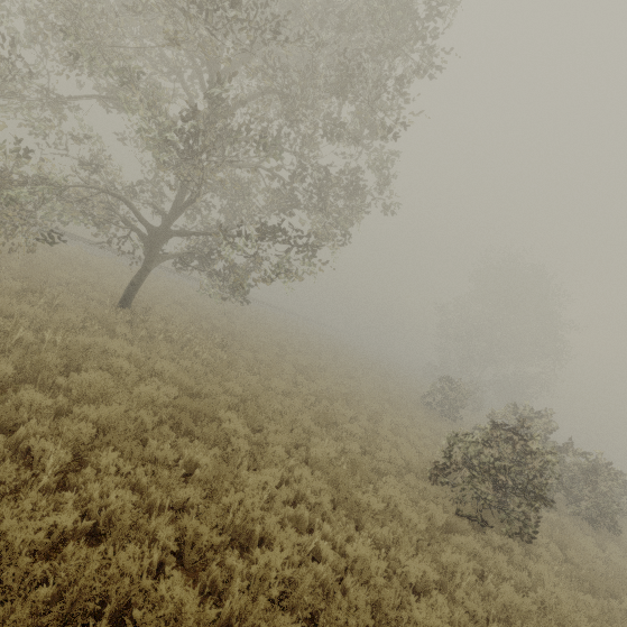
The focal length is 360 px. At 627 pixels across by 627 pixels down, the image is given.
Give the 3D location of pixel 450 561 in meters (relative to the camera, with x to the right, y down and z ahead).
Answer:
(2.55, 4.59, 6.89)

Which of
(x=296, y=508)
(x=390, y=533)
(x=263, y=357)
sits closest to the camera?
(x=296, y=508)

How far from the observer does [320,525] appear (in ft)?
22.2

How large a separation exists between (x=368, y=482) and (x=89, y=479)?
6.53m

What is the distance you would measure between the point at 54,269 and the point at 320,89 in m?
12.9

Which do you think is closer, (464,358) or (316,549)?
(316,549)

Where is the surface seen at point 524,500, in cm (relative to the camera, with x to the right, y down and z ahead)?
(542, 479, 945)

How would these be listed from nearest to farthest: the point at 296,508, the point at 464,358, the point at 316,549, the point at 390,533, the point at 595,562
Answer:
the point at 316,549 < the point at 296,508 < the point at 390,533 < the point at 595,562 < the point at 464,358

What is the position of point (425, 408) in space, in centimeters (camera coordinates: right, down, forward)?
(712, 601, 2308)

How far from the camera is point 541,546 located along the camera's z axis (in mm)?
10023

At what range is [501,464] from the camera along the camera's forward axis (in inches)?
393

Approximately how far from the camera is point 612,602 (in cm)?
839

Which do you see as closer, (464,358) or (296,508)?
(296,508)

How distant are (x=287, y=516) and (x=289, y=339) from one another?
2152 centimetres

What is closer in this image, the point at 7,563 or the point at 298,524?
the point at 7,563

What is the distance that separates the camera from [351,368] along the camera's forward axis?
86.7ft

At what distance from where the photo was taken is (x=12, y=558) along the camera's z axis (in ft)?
11.9

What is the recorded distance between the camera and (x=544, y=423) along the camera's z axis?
17.3 metres

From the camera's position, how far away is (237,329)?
21245mm

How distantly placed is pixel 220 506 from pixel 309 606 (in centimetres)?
180

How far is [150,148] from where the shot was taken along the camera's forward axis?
10.1 m

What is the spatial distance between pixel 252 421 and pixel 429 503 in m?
5.03
